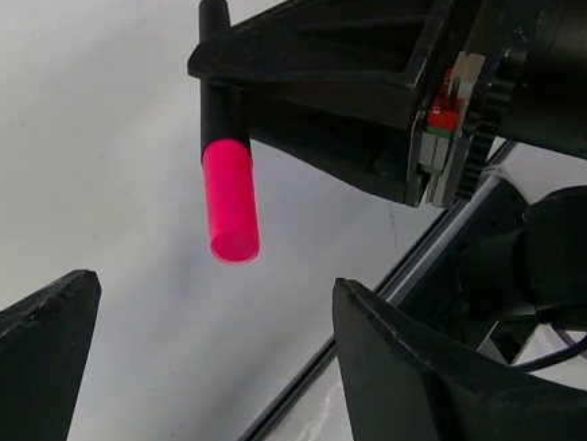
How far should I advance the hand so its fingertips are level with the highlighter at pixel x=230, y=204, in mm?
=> 26 millimetres.
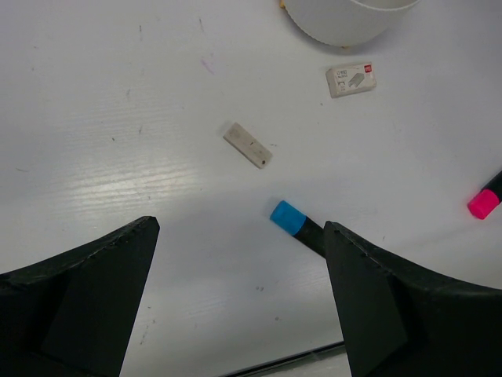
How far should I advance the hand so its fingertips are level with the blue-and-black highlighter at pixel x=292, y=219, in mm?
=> 107 millimetres.
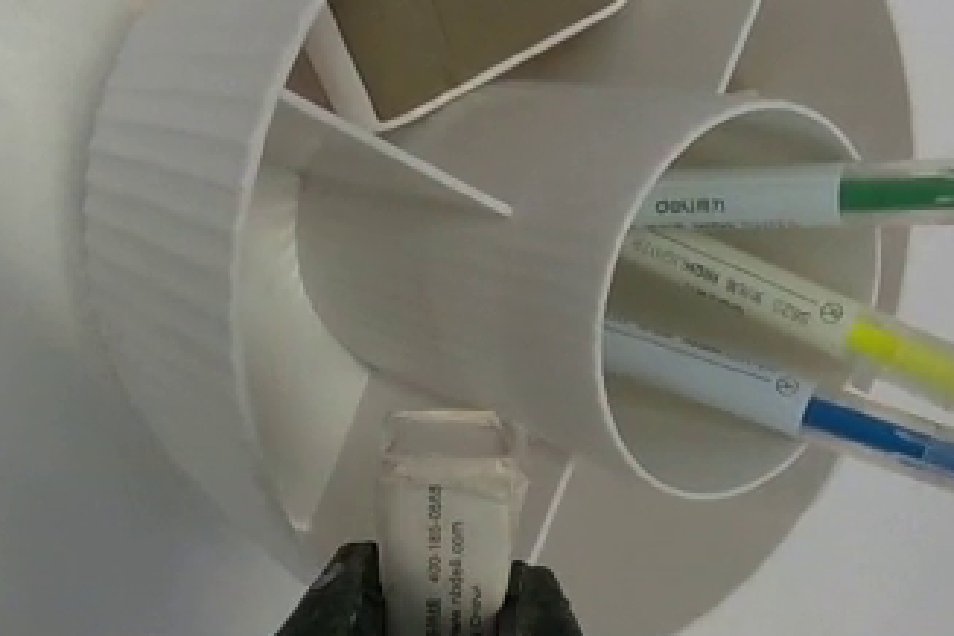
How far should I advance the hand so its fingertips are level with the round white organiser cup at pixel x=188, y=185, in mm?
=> 49 millimetres.
